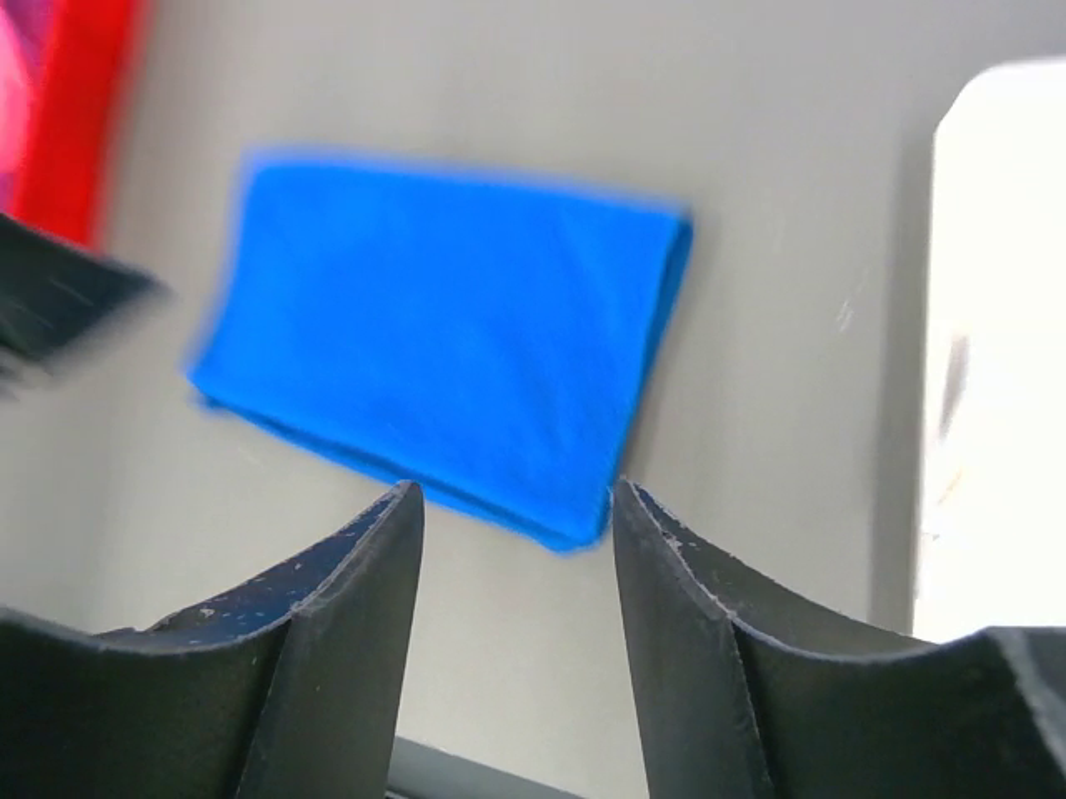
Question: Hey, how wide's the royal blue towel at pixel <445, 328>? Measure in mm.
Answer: 187

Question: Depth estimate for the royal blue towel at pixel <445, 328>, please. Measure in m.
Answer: 0.385

